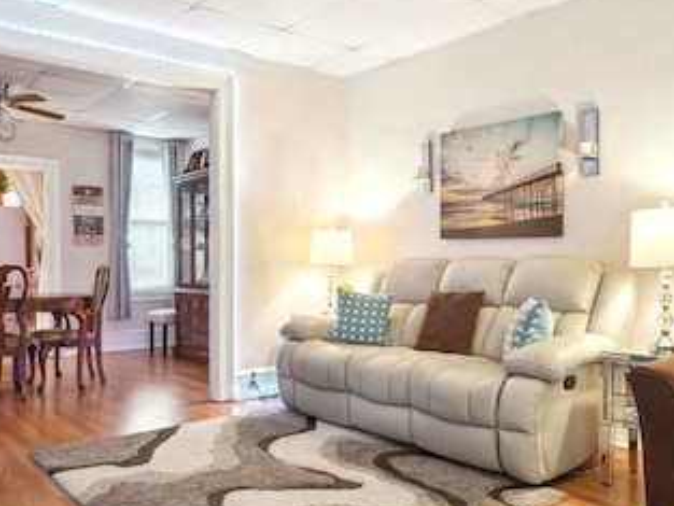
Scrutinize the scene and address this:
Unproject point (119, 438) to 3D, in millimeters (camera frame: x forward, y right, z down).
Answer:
(3803, -1211, 1057)

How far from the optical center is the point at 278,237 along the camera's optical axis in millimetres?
5056

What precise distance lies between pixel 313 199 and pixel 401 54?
4.31 feet

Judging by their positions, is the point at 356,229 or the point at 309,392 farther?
the point at 356,229

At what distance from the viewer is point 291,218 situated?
513cm

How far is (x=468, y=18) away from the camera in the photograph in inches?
160

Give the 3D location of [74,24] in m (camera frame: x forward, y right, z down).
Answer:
(4.28, -1.61, -1.42)

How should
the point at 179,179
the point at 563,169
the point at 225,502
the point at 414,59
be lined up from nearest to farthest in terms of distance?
the point at 225,502
the point at 563,169
the point at 414,59
the point at 179,179

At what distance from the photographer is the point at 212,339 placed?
4.84 metres

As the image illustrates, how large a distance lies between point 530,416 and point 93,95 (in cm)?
490

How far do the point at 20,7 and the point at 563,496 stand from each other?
13.2ft

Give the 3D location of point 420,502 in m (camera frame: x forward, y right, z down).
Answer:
(2.65, 0.36, 1.05)

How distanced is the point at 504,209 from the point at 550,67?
92 centimetres

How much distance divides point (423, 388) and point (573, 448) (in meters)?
0.78

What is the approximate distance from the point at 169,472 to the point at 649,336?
8.39ft

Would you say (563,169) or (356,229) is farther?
(356,229)

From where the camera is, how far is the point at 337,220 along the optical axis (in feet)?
17.6

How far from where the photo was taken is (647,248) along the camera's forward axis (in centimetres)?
290

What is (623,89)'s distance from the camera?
3.45 meters

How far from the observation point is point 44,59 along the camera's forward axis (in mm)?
4205

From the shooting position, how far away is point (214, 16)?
419 cm

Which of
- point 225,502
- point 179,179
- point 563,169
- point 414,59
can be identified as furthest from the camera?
point 179,179

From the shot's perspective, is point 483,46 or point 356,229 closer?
point 483,46
